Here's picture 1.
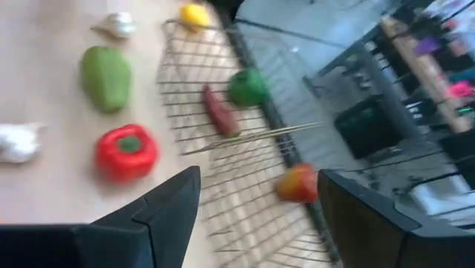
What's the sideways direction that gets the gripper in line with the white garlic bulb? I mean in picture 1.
Left.
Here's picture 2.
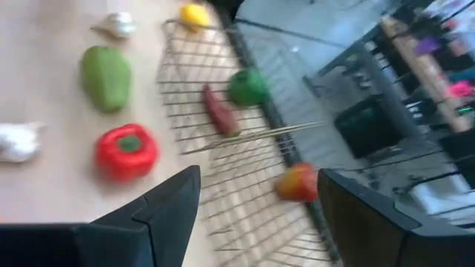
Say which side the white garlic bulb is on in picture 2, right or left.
Left.
